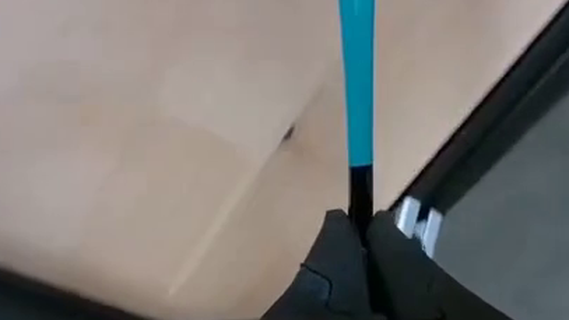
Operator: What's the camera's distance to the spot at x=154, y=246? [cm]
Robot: Depth: 18.2 cm.
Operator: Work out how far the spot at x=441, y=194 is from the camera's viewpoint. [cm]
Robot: 17.2 cm, roughly.
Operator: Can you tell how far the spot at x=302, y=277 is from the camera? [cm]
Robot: Close to 7.3 cm.
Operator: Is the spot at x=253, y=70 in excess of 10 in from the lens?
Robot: no
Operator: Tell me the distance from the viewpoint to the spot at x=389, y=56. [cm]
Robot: Somewhere near 14.5 cm.
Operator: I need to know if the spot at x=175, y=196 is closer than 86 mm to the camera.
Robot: no
